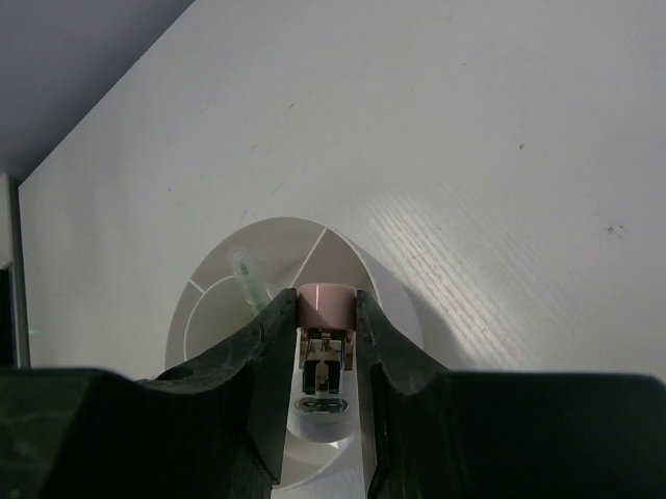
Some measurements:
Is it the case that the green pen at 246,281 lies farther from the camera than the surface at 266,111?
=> no
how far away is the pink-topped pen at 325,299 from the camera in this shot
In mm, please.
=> The depth is 142 mm.
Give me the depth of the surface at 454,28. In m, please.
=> Around 0.344 m.
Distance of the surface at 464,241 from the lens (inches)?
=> Close to 11.2 in.
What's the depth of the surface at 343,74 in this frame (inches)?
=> 15.2 in, roughly.
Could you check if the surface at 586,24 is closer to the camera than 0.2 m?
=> no
